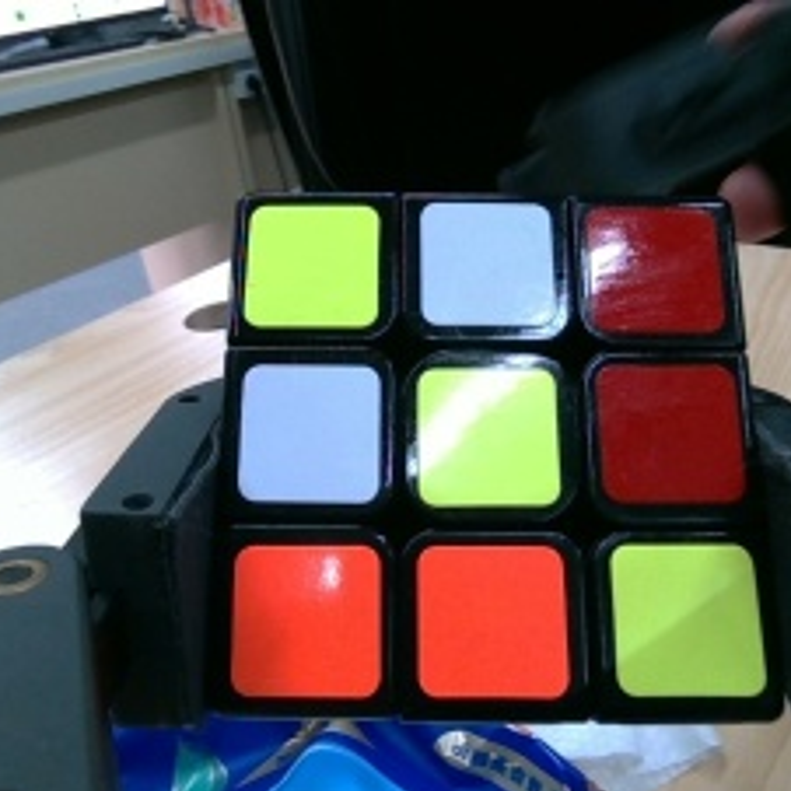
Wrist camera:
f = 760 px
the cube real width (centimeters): 5.9
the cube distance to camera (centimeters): 8.5
